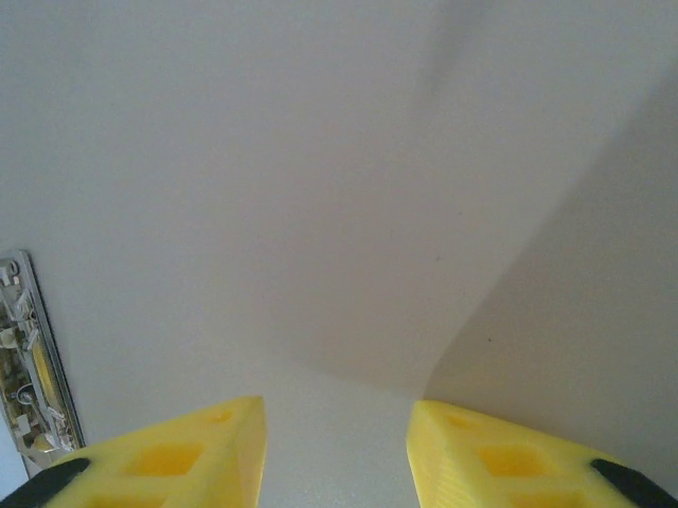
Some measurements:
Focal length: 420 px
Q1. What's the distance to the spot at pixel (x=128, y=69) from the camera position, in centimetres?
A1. 11.0 centimetres

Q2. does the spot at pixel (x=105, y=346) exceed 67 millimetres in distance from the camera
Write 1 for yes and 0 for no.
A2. 1

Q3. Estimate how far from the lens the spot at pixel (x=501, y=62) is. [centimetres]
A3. 6.7 centimetres

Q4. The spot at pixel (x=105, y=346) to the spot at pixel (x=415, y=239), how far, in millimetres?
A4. 116 millimetres

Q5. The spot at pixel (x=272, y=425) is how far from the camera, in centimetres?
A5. 10.8 centimetres

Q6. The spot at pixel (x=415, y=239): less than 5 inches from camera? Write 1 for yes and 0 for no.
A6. 1

